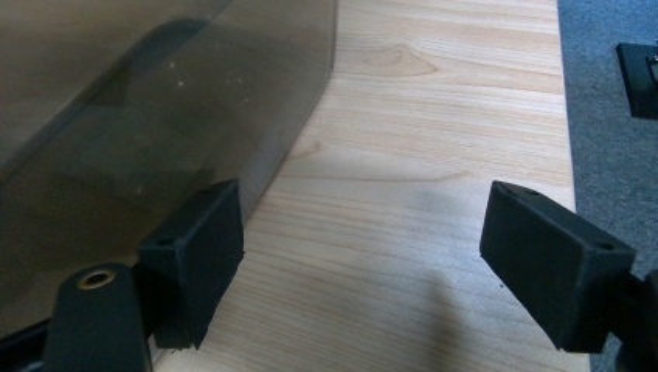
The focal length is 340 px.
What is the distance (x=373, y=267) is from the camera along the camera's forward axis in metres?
0.13

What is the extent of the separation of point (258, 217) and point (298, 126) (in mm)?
47

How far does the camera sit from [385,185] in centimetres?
14.3

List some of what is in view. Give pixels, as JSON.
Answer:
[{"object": "box", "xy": [140, 117]}]

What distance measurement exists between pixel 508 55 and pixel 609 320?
0.510ft

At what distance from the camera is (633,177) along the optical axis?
2.681ft

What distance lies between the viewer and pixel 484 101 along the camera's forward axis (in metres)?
0.16

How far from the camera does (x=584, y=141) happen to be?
0.88m

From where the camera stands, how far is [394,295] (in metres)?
0.12

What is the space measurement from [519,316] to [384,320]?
0.151 ft

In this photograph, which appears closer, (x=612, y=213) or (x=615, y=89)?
(x=612, y=213)

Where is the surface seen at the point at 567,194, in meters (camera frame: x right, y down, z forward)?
(0.098, 0.003, 0.136)

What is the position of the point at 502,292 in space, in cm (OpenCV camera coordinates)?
(6.2, 3.7, 11.9)

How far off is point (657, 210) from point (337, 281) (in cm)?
99.6

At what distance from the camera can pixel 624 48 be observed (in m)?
1.01

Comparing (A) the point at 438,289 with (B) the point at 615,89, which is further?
(B) the point at 615,89

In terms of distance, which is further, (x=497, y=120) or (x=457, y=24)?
(x=457, y=24)

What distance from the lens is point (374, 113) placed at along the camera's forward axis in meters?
0.16
